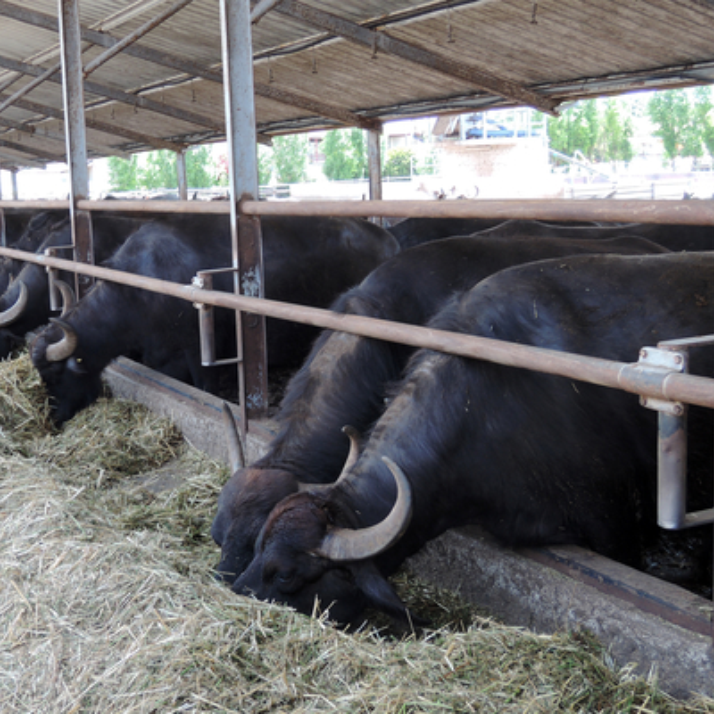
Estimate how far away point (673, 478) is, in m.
2.242
